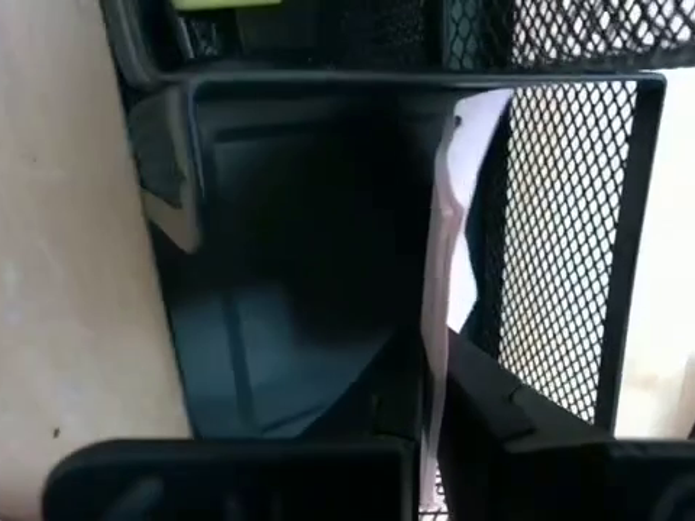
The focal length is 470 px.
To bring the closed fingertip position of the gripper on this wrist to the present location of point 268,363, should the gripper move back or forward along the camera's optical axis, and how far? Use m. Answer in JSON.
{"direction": "forward", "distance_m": 0.019}

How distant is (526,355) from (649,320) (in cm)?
14.2

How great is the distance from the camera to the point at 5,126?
0.290 ft

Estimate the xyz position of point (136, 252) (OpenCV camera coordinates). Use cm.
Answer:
(-4.6, -0.2, 10.5)

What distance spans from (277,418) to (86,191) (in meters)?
0.077

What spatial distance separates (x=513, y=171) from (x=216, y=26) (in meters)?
0.103

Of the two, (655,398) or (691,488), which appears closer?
(691,488)

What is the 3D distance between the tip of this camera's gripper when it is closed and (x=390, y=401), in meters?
0.042

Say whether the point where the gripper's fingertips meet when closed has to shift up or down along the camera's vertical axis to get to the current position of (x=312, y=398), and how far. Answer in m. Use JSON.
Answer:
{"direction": "down", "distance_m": 0.021}

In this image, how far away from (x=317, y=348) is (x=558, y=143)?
3.91 inches

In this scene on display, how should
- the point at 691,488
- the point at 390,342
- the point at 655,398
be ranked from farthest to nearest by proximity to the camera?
the point at 655,398, the point at 390,342, the point at 691,488

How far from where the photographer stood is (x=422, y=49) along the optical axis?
4.92 inches

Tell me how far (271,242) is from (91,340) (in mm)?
45

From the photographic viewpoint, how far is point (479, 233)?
166 mm

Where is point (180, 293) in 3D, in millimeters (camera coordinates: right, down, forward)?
(-39, 8, 111)

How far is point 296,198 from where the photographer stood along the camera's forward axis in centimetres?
11.7

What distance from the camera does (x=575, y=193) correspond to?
14.8 cm

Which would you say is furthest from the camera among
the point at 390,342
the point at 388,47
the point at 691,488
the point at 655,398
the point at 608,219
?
the point at 655,398

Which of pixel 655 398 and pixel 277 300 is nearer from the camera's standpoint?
pixel 277 300

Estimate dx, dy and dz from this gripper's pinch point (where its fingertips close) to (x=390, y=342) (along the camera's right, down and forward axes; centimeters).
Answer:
(-0.8, -0.3, -1.6)

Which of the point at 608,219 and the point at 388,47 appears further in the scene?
the point at 608,219

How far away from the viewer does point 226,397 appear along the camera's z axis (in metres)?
0.124

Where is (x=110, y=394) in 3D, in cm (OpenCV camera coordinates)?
(-5.5, 3.1, 11.2)

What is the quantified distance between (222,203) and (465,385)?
0.224 feet

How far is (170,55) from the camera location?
96mm

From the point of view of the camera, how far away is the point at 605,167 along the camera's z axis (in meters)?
0.141

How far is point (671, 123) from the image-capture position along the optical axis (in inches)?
8.49
